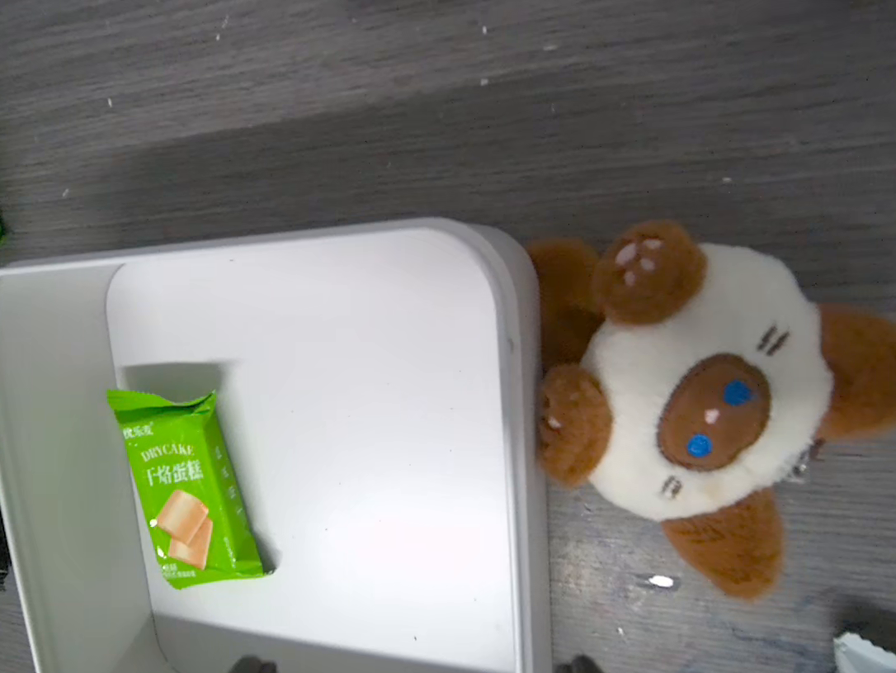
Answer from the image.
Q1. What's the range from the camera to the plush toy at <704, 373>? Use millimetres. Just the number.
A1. 140

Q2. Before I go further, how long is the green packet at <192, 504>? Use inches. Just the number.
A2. 2.9

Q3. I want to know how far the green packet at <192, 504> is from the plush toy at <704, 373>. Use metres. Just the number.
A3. 0.189

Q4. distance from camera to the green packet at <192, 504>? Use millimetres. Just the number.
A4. 221

